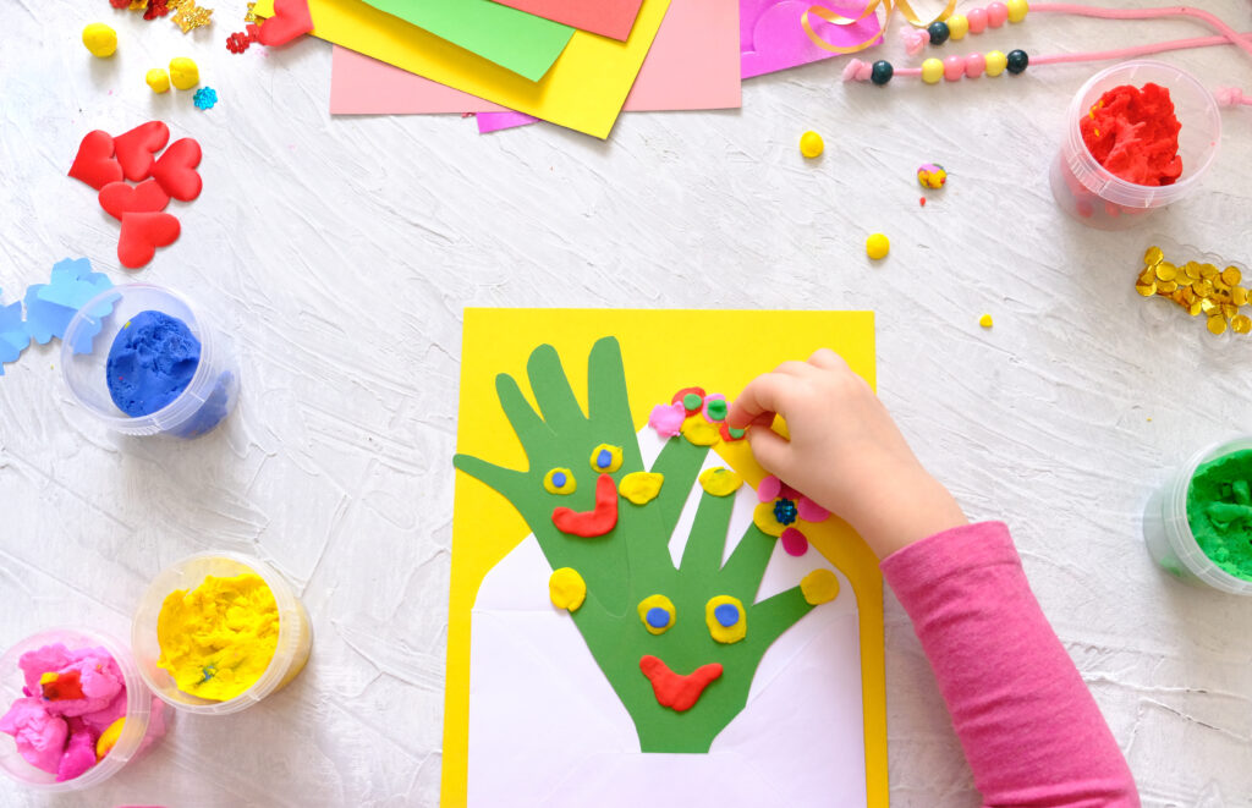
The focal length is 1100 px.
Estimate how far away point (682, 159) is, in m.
0.408
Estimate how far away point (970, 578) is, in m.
0.343
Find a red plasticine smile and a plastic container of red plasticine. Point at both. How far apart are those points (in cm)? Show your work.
Red plasticine smile: pixel (677, 683), depth ~ 37.1 cm
Plastic container of red plasticine: pixel (1113, 191), depth ~ 38.6 cm
Offset across the image ~ 22.9 cm
Depth offset = 38.6 - 37.1 = 1.5 cm
Total distance = sqrt(offset across the image**2 + depth offset**2) = sqrt(22.9**2 + 1.5**2) = 22.9 cm
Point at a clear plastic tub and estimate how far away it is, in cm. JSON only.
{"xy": [99, 344], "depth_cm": 39.8}
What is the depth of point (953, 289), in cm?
40.0
